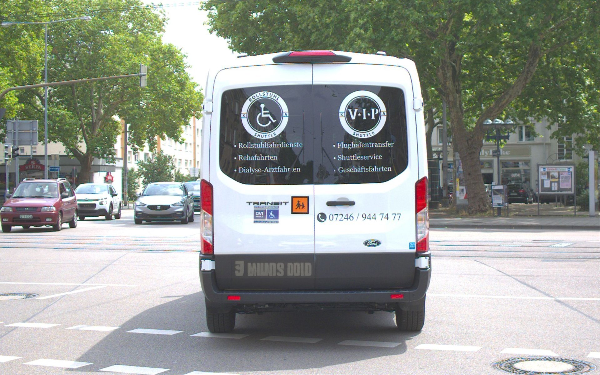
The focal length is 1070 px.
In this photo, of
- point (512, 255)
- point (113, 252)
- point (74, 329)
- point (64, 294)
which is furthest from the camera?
point (113, 252)

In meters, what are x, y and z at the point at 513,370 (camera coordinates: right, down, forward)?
(1.62, 1.39, 8.06)

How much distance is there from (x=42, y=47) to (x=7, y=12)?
3069 millimetres

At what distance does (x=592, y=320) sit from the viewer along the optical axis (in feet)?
35.2

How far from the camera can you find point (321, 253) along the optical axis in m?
8.55

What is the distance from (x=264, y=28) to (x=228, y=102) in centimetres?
3428

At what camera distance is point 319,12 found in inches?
1545

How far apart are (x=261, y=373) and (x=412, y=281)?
1.43 meters

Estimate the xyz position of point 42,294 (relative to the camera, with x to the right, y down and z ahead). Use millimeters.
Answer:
(-3283, 1414, 13771)

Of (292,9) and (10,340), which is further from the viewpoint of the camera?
(292,9)

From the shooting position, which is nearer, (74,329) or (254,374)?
(254,374)

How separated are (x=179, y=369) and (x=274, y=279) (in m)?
1.05

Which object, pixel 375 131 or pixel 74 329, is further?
pixel 74 329

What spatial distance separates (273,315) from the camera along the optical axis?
31.7 feet

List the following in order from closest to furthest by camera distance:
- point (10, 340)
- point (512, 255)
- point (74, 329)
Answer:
point (10, 340) < point (74, 329) < point (512, 255)

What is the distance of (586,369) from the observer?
8150 mm

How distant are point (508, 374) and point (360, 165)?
1993 mm

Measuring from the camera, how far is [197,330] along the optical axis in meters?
10.3

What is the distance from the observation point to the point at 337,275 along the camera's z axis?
8552 millimetres

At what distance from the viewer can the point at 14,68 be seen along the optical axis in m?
60.0

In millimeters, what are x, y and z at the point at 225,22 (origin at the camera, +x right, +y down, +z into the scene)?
(-2956, -6496, 43595)

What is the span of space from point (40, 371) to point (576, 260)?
36.6 feet

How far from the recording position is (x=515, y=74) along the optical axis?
51.2 meters
